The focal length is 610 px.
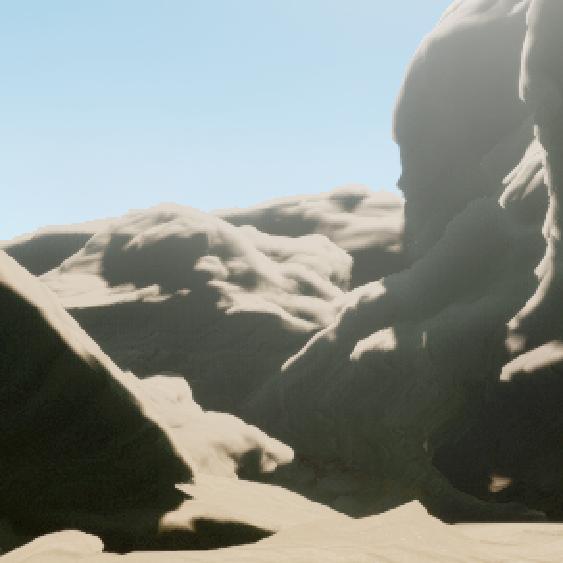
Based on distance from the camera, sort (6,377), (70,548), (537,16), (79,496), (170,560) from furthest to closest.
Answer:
(537,16) → (79,496) → (6,377) → (70,548) → (170,560)

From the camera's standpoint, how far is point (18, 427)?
11.2m

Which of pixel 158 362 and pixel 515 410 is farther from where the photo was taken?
pixel 158 362

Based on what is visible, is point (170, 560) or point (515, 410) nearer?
point (170, 560)

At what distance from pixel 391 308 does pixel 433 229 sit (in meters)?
18.7

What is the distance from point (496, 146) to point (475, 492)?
3792 cm

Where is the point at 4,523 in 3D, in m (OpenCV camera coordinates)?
(-5.27, 4.61, 11.56)

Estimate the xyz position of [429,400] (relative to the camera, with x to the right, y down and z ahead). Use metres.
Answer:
(10.75, 8.71, 45.07)

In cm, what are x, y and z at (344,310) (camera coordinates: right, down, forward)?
(630, 292, 6195)

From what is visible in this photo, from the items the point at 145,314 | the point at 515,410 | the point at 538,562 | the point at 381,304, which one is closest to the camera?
the point at 538,562

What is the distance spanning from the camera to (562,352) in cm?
2989

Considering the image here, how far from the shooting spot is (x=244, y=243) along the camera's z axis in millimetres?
70947

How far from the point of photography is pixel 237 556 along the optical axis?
11.4 feet

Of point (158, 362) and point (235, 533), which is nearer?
point (235, 533)

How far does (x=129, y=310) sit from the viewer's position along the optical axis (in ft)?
184

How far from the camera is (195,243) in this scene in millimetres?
64215

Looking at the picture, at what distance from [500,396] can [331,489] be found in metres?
20.7

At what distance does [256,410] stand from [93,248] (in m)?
23.2

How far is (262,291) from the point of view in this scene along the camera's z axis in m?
68.6

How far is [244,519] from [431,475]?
34.7 metres

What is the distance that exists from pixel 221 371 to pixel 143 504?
55326mm

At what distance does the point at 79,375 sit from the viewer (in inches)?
443

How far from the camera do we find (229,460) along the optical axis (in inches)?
1626
